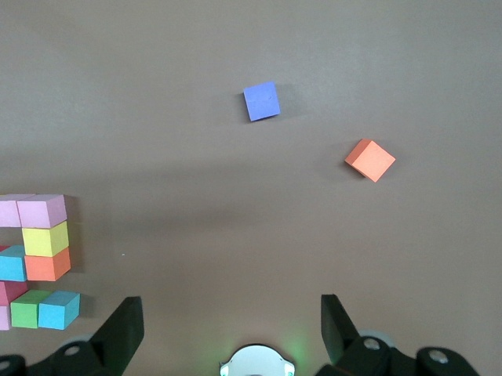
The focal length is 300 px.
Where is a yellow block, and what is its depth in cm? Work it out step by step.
Location: (42, 242)
Edge pixels: (44, 228), (49, 256)
Apparent span = sqrt((49 - 44)**2 + (256 - 228)**2) = 28 px
Physical span ~ 6.3 cm
Distance = focal length * physical span / apparent span = 300 * 6.3 / 28 = 67.5 cm
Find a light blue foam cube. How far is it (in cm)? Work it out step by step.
Location: (60, 309)
Edge pixels: (57, 328), (61, 291)
Apparent span = sqrt((61 - 57)**2 + (328 - 291)**2) = 37 px
Physical span ~ 8.4 cm
Distance = focal length * physical span / apparent span = 300 * 8.4 / 37 = 68.1 cm
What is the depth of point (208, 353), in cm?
76.8
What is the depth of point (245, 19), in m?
0.589
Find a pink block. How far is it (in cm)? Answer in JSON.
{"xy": [41, 211], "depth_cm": 62.7}
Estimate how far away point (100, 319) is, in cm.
75.8
